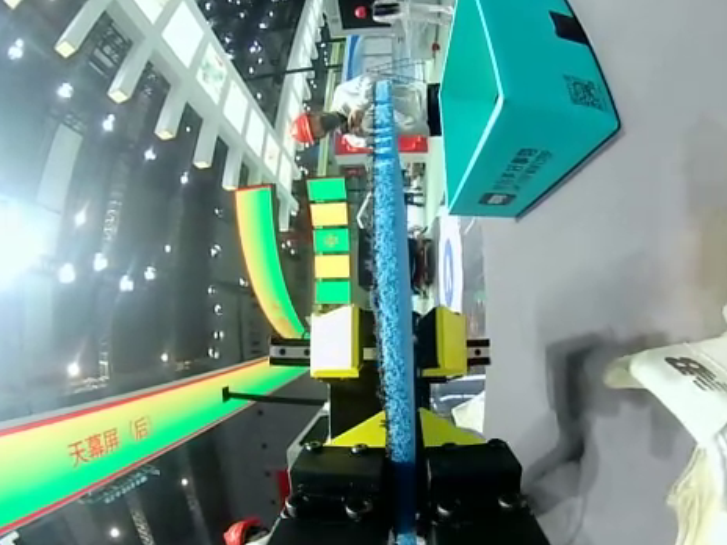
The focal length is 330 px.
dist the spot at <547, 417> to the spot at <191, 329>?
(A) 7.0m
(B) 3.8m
(A) 7.0m
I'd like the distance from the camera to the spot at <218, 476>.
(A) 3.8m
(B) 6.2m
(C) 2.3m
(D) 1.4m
(B) 6.2m
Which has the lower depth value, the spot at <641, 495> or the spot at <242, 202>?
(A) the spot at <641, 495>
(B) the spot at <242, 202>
(A) the spot at <641, 495>
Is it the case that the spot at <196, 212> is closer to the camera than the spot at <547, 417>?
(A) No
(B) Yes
(A) No
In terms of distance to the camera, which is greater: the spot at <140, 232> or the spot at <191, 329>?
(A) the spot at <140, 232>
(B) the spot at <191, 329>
(B) the spot at <191, 329>
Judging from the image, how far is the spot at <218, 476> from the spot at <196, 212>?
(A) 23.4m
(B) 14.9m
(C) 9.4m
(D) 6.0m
(D) 6.0m
